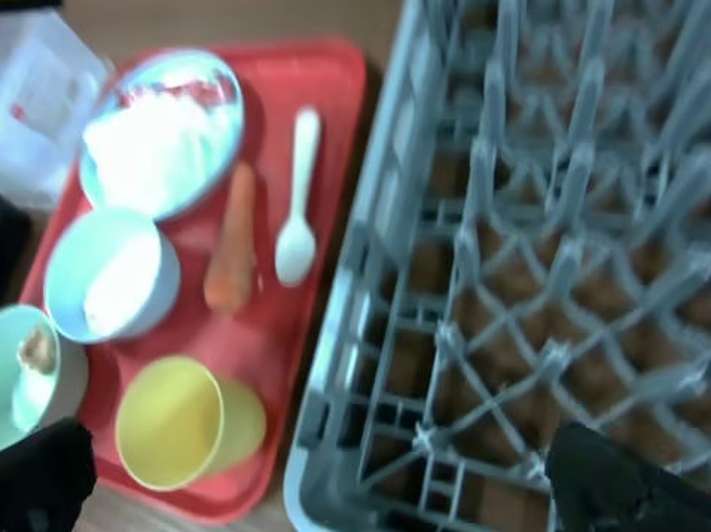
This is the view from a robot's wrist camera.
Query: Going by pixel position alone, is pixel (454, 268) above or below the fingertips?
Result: Above.
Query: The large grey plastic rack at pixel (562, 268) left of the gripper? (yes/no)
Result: No.
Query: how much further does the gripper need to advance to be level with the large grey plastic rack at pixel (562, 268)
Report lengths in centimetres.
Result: Around 15.8 cm.
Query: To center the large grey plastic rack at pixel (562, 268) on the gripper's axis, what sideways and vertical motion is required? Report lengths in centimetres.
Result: 12.7 cm to the right, then 3.5 cm down.
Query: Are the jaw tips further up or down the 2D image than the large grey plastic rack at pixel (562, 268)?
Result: Down.
